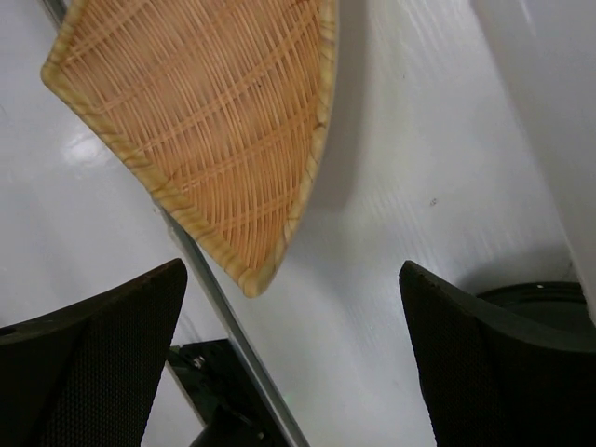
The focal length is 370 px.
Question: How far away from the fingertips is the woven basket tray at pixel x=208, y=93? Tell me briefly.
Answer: Close to 15 centimeters.

